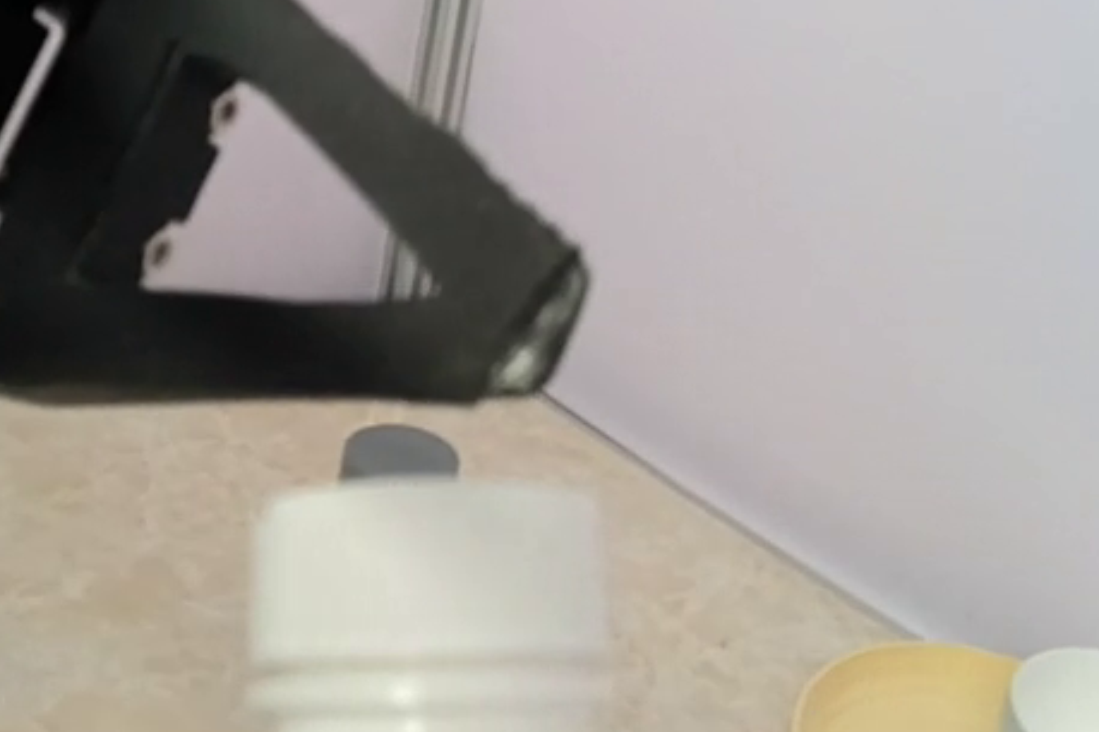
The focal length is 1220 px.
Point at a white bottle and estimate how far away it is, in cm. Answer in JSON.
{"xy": [430, 613], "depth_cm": 7.8}
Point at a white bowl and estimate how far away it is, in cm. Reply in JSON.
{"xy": [1095, 716], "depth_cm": 49.5}
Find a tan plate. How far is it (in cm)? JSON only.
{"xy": [903, 714], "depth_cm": 54.6}
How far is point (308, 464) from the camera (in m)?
0.711
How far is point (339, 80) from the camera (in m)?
0.135
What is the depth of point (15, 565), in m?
0.575
